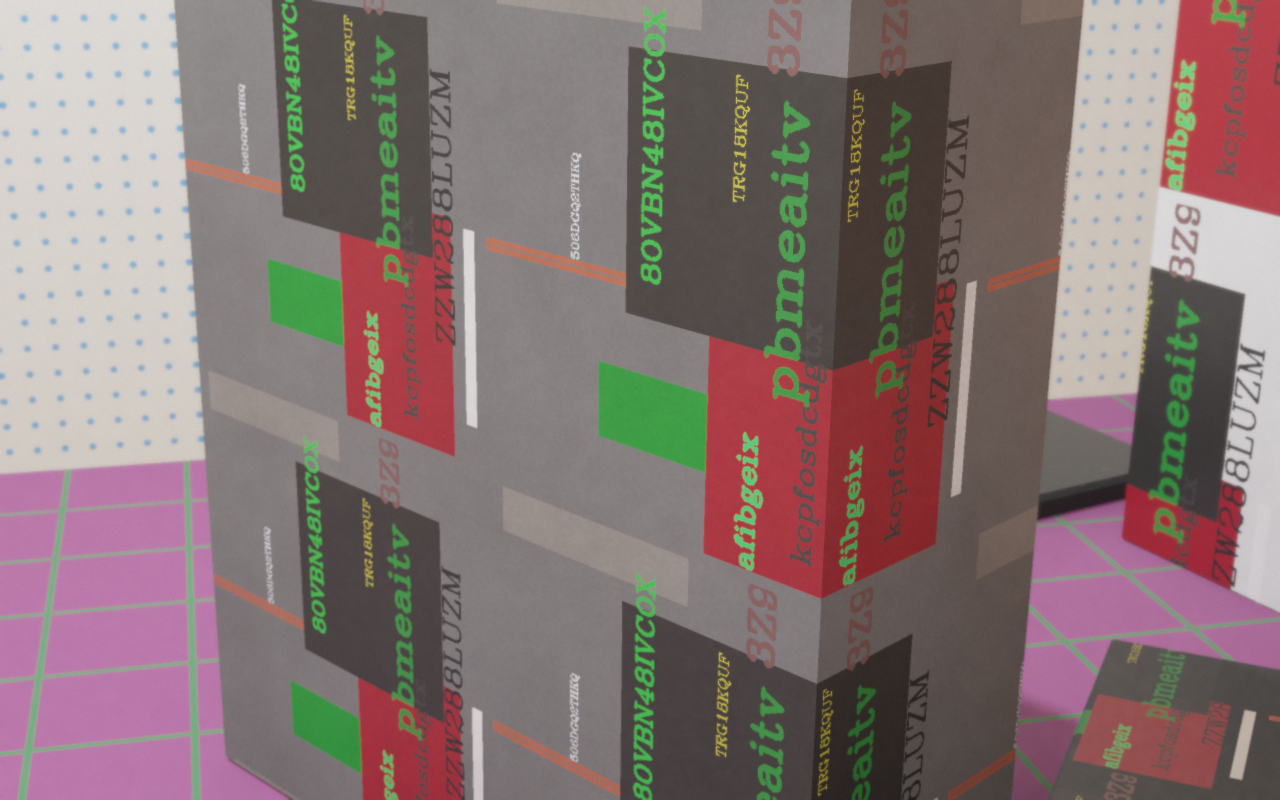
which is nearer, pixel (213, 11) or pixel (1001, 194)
pixel (1001, 194)

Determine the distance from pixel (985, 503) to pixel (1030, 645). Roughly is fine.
186 mm

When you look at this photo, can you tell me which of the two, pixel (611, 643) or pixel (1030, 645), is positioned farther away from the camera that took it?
pixel (1030, 645)

